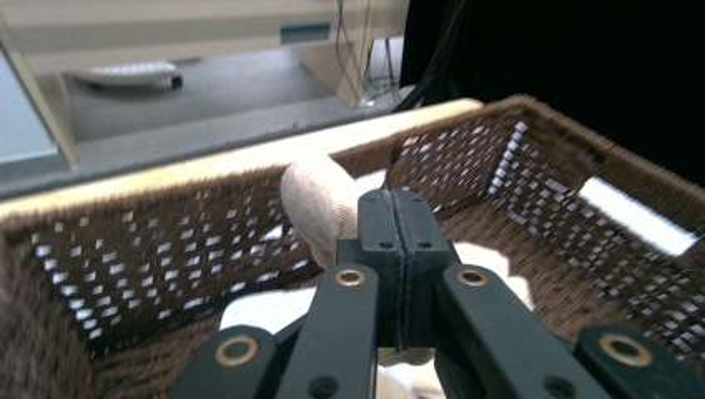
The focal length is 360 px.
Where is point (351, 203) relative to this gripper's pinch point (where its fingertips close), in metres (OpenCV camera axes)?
(-0.010, -0.006, 0.003)

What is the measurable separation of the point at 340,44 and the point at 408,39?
0.297 m

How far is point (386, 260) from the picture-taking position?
3.16 inches

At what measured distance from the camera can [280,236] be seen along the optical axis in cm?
25.7

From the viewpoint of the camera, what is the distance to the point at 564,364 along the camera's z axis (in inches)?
1.99

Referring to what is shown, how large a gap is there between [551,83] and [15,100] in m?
1.657

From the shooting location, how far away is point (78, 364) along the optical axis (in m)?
0.192

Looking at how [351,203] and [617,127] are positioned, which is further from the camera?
[617,127]

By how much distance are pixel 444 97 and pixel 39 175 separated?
1.490 meters

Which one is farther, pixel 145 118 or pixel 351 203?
pixel 145 118

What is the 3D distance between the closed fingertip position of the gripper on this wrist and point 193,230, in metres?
0.149

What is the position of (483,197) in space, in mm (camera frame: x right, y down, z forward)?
(140, -3, 389)

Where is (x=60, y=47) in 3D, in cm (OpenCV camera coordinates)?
(-87.5, -45.7, 107.2)

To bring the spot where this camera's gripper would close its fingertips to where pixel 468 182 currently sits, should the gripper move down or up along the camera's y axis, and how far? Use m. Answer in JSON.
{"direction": "up", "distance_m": 0.025}

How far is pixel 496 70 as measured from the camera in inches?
52.87

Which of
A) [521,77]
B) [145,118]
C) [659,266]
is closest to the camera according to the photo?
[659,266]

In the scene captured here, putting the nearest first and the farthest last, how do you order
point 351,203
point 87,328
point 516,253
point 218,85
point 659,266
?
point 351,203 → point 87,328 → point 659,266 → point 516,253 → point 218,85

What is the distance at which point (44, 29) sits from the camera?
40.46 inches

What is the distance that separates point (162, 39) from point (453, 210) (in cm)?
123.5

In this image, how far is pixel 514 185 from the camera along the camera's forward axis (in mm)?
359

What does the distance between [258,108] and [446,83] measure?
853 mm

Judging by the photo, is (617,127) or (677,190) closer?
(677,190)

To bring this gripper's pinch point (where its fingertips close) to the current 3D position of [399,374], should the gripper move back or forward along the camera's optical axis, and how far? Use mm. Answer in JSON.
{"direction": "forward", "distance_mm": 111}

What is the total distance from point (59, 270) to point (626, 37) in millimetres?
1256

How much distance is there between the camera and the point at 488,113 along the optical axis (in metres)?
0.311

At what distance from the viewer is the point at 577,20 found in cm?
104.6

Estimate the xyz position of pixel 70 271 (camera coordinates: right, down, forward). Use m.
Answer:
(-0.150, 0.038, 0.190)
